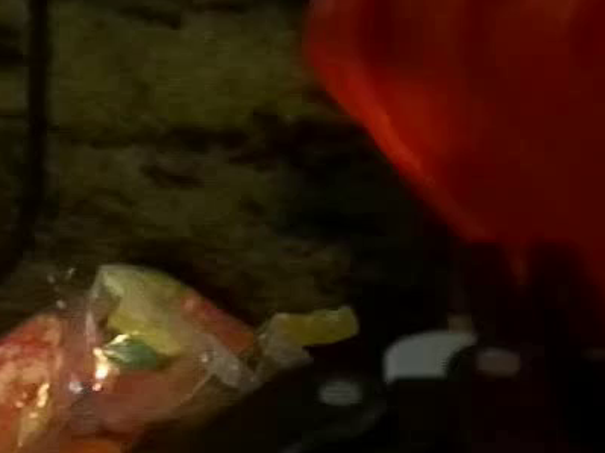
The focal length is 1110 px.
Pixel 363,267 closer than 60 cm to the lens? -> yep
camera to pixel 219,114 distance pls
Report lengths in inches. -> about 12.9 in
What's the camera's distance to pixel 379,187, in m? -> about 0.350 m
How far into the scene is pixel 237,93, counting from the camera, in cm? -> about 32.4 cm
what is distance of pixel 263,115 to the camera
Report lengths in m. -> about 0.330 m
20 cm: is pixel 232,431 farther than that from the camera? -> nope
